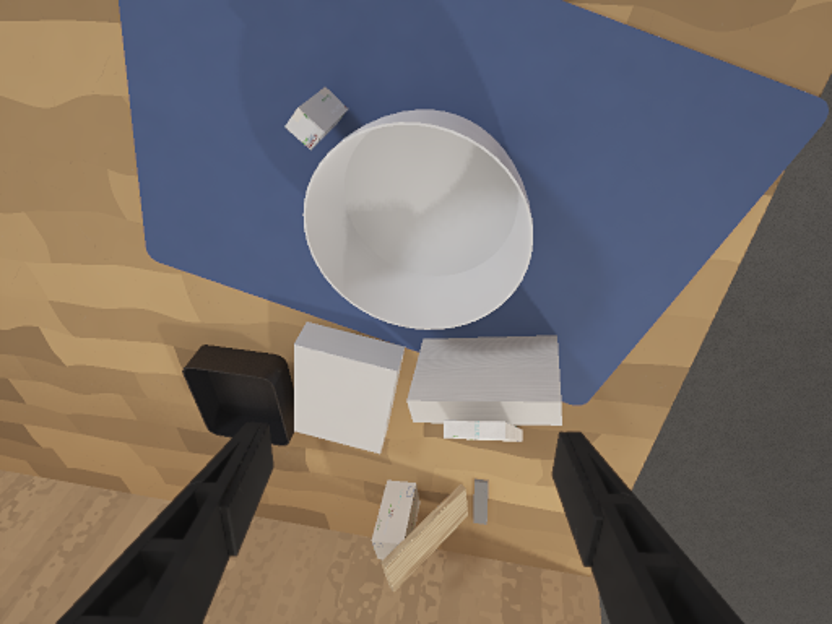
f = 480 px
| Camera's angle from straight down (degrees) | 40° |
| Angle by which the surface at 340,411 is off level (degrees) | 0° |
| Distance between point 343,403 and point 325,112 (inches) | 12.3 inches |
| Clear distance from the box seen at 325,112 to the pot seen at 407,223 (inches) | 0.4 inches |
